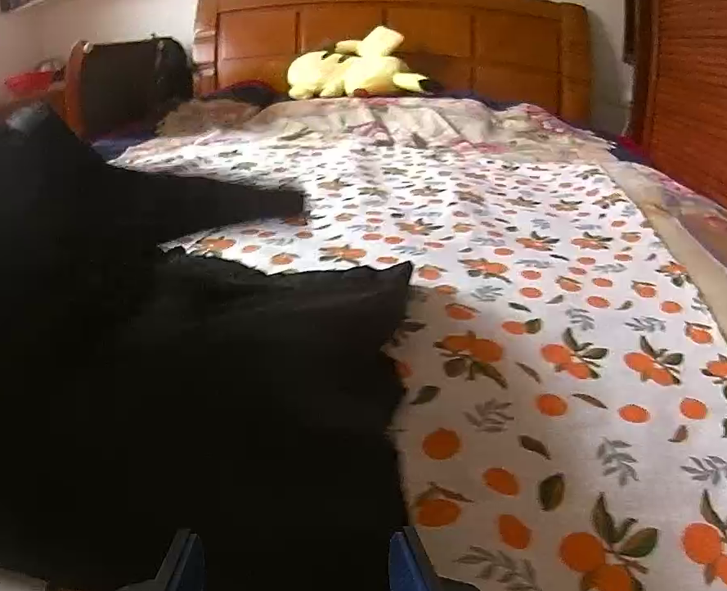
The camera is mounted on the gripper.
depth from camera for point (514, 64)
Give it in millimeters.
1684 millimeters.

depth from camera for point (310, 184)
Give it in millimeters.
768 millimeters.

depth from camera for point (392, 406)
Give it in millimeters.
278 millimeters.

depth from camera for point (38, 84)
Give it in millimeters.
1743 millimeters.

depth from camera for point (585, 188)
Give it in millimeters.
752 millimeters.

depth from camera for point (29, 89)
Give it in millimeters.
1724 millimeters.

